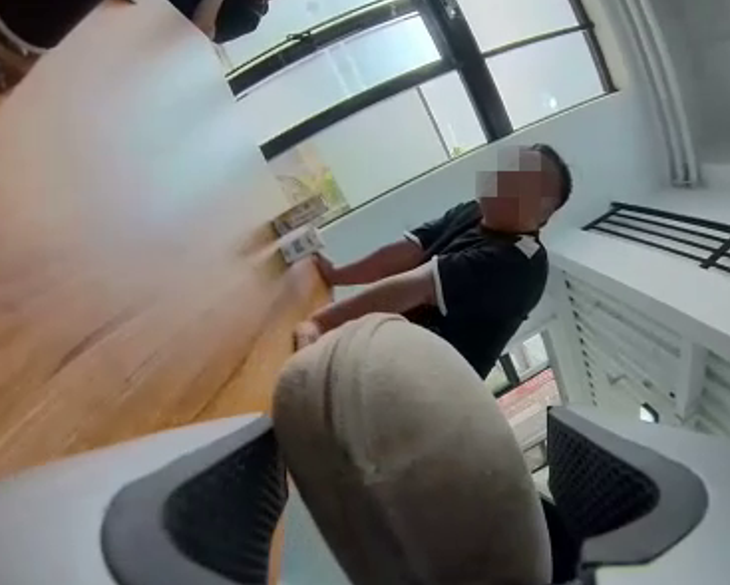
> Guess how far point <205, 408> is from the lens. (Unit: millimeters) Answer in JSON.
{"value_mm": 293}
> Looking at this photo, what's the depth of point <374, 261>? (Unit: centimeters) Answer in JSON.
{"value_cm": 88.3}
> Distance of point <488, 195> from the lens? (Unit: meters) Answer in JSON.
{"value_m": 0.641}
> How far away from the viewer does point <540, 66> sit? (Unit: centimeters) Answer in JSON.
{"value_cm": 240.3}
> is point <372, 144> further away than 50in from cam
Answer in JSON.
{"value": true}
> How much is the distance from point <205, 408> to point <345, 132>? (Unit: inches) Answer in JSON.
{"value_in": 119.4}
